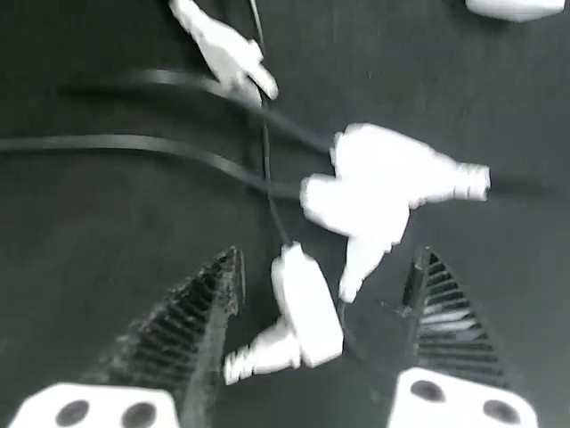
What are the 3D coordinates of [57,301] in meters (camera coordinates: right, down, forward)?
(-0.097, 0.041, 0.177)

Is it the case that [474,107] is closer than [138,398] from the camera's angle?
No

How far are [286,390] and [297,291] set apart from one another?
75 mm

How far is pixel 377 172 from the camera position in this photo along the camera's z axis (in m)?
0.226

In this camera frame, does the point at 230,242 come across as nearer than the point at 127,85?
No

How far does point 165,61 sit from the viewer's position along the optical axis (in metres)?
0.177

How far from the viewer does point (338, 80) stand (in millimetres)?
215

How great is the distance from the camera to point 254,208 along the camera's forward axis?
0.208 metres

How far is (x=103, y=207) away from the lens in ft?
0.583

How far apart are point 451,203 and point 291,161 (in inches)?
4.78

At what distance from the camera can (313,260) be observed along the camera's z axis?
22.9 cm

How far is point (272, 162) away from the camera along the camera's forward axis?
207 millimetres

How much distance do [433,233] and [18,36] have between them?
0.795ft

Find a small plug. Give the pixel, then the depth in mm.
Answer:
(304, 312), 204 mm

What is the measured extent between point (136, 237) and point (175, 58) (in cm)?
8.2

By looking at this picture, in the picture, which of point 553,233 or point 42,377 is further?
point 553,233

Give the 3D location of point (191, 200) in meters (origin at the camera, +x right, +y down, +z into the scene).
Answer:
(-0.042, -0.004, 0.193)

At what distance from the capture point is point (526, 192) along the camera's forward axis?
29.6cm
